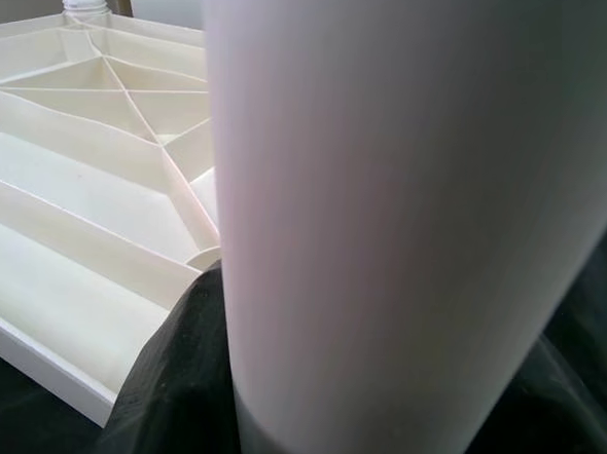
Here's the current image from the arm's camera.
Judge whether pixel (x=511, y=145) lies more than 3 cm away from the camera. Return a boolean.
true

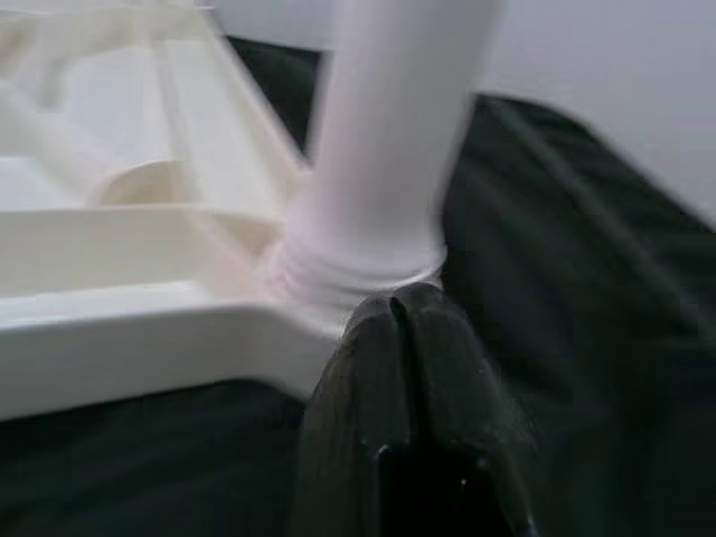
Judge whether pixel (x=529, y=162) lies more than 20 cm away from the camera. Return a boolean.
true

